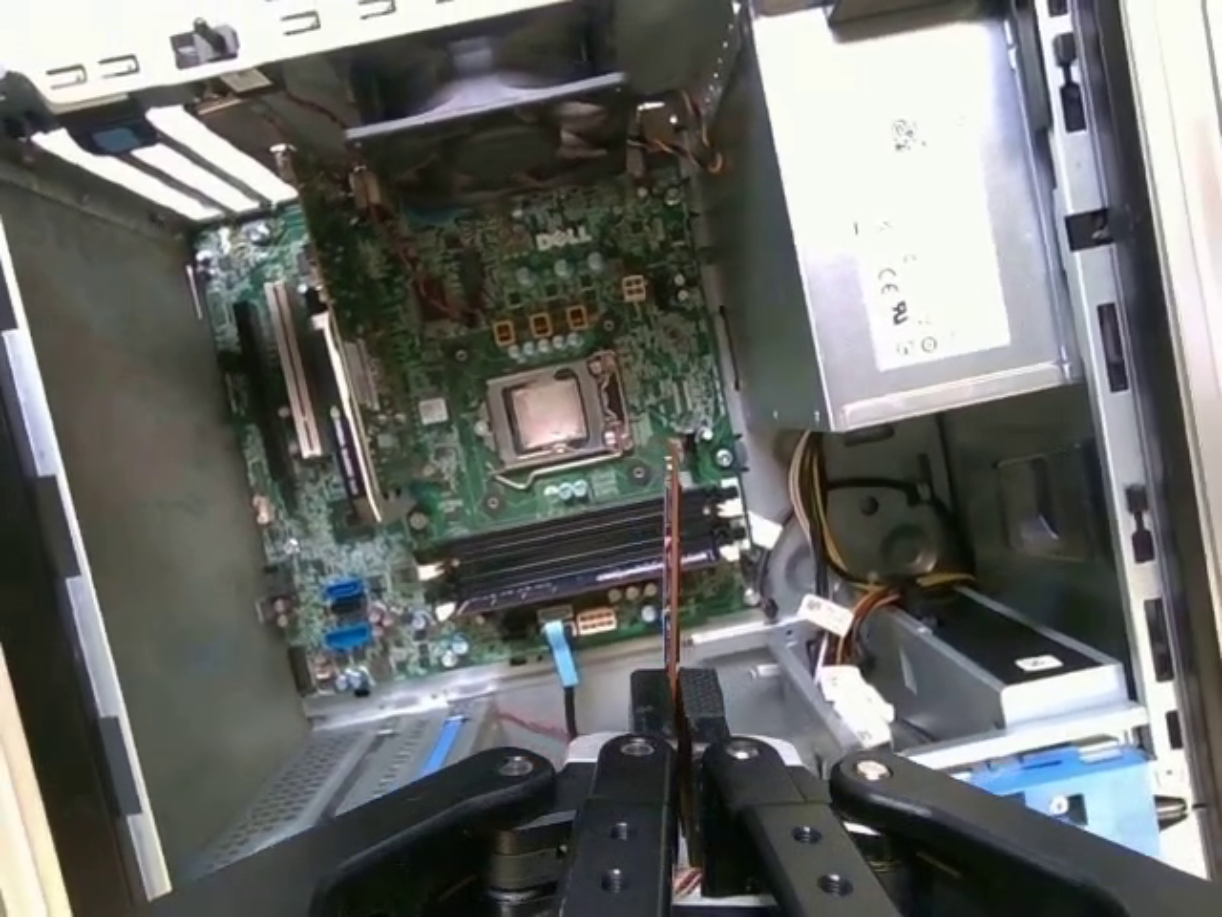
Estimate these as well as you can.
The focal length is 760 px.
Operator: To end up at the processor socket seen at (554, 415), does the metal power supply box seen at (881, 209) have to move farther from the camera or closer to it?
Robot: farther
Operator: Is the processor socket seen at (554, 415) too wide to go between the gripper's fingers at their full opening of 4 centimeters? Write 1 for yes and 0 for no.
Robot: 1
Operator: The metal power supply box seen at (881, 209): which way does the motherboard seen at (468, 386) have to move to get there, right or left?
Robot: right
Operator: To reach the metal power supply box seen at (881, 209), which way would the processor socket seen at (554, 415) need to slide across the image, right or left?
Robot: right
